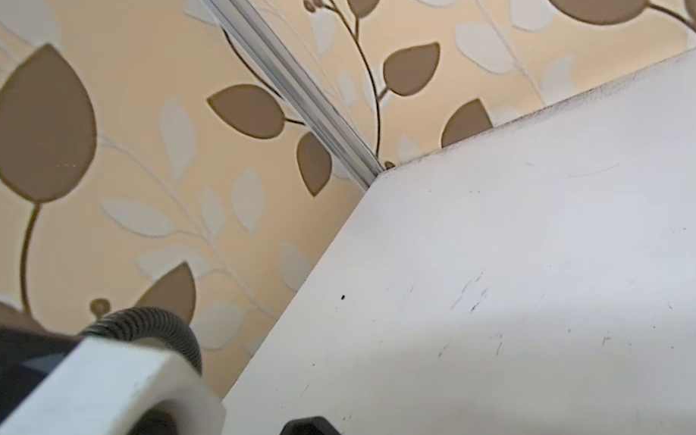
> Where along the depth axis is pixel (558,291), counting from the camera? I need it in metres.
~0.326 m
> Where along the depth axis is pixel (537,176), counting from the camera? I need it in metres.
~0.455 m
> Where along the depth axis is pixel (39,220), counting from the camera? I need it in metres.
~0.616 m
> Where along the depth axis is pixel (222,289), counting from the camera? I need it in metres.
~0.697 m
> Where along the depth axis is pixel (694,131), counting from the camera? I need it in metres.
~0.336 m
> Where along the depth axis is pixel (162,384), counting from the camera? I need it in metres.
~0.114 m
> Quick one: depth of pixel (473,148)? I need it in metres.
~0.607 m
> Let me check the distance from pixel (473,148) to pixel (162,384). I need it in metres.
~0.539 m
